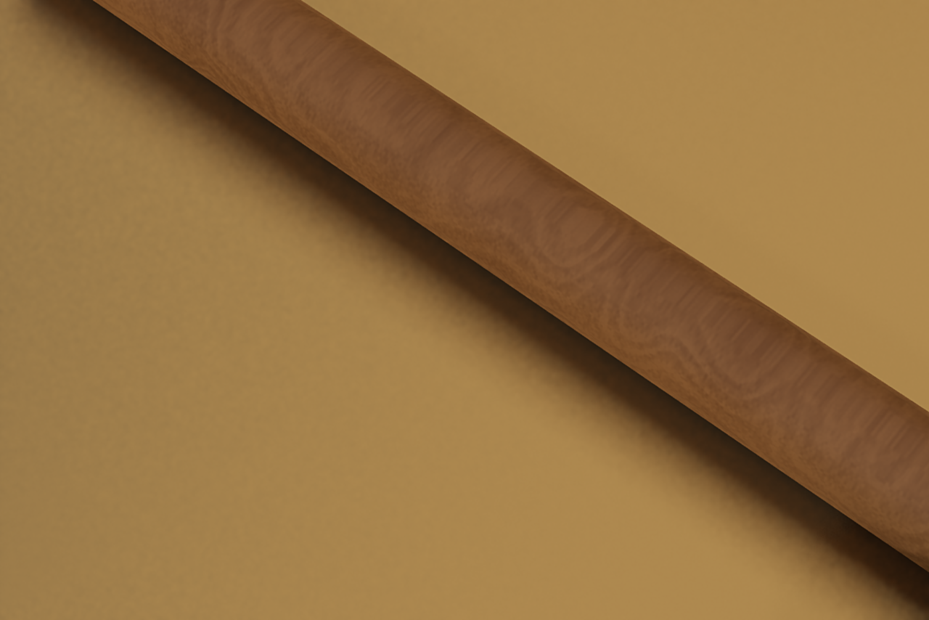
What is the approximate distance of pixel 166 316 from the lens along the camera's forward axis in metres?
0.44

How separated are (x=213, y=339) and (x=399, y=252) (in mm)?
43

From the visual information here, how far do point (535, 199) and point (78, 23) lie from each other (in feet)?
0.40

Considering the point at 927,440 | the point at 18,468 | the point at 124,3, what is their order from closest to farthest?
the point at 927,440 < the point at 18,468 < the point at 124,3

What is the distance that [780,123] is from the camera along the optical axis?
1.538 feet

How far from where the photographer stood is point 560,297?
426 mm

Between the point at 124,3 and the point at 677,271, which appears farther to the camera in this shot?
the point at 124,3

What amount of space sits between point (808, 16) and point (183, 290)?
152 mm

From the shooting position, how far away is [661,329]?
416mm

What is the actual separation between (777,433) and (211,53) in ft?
0.47

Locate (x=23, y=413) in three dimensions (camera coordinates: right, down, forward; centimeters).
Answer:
(-8.8, 2.1, 43.2)

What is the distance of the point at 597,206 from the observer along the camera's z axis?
0.43m

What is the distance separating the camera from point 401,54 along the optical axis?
0.48 metres

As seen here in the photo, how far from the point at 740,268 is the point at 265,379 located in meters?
0.10

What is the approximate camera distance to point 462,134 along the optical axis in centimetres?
43.6

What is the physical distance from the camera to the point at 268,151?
0.47 meters

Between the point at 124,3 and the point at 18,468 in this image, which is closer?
the point at 18,468

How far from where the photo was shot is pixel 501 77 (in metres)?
0.47

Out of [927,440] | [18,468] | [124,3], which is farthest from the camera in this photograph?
[124,3]

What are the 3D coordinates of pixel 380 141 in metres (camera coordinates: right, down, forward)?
(-0.017, -0.034, 0.439)

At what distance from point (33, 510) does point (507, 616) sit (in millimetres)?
94

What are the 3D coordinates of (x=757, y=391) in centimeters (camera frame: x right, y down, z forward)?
(5.5, 1.5, 40.9)

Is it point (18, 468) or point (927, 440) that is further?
point (18, 468)
